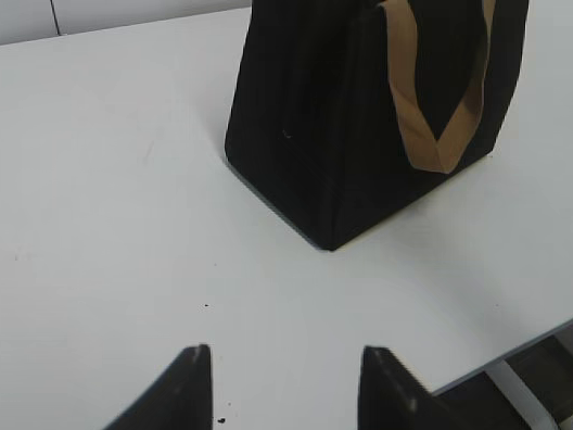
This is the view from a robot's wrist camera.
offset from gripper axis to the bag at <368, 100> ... Right: 6.1 cm, up: 3.4 cm
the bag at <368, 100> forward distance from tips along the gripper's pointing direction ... 29.2 cm
